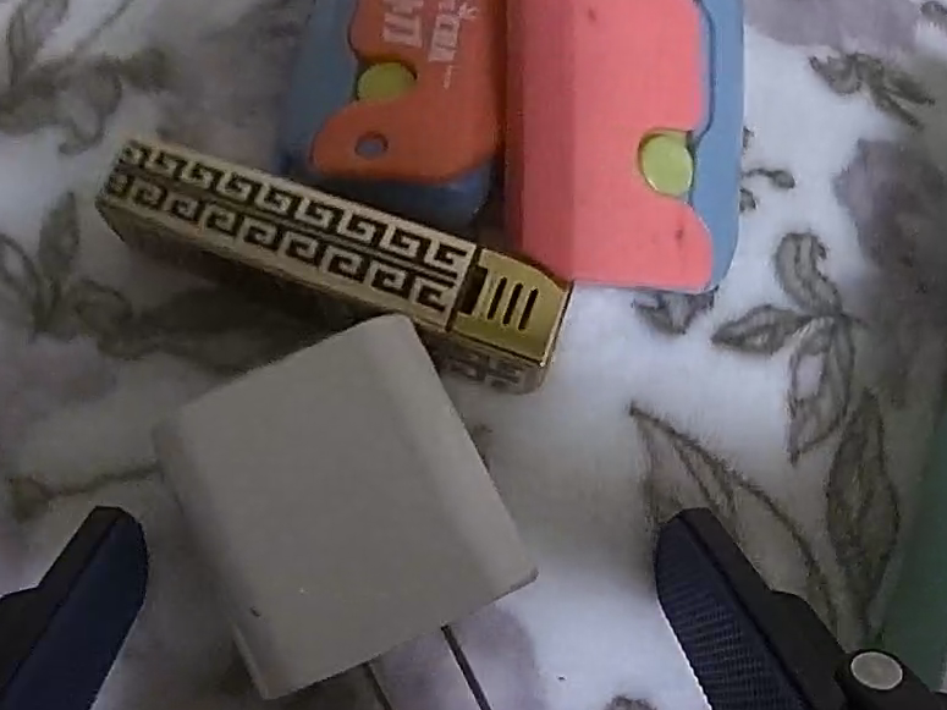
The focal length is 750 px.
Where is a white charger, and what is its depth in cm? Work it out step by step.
Pixel: (330, 482)
Edge pixels: (225, 607), (494, 485)
Size in pixels = sqrt((494 - 225)^2 + (607 - 485)^2) = 295 px
True size: about 4.0 cm
Distance = focal length * true size / size in pixels = 750 * 4.0 / 295 = 10.2 cm
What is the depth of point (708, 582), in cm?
9.2
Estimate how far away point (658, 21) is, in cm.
11.3
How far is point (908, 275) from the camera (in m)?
0.131
